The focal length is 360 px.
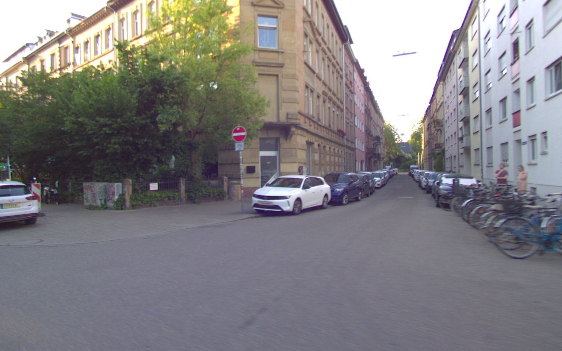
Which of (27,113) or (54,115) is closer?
(54,115)

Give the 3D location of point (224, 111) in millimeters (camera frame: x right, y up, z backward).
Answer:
(-2616, 2854, -16568)

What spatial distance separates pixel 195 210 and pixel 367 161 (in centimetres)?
5057

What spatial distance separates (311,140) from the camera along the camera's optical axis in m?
24.5

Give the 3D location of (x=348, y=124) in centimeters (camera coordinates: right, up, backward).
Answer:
(772, 563, -4190)

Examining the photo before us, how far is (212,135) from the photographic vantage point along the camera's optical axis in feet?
61.8

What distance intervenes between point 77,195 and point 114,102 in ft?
23.3

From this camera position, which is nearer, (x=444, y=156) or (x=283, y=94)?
(x=283, y=94)

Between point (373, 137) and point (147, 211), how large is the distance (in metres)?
65.7

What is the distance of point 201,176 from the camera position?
20.9 m

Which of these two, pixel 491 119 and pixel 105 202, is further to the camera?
pixel 491 119

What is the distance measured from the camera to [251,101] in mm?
16329

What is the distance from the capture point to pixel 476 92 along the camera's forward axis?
32313mm

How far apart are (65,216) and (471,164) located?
3724 cm

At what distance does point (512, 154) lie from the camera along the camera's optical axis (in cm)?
2160

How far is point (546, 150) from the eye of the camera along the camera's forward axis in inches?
665

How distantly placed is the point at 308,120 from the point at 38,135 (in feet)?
49.3

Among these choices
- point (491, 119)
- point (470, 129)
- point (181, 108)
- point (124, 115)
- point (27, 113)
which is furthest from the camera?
point (470, 129)

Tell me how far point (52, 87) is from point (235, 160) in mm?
10154

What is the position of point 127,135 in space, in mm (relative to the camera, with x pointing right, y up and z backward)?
(-6078, 1554, -14260)

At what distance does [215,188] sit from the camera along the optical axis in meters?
21.9

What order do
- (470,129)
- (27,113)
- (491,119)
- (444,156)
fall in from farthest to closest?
(444,156)
(470,129)
(491,119)
(27,113)

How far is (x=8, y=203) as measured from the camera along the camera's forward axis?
36.1 ft
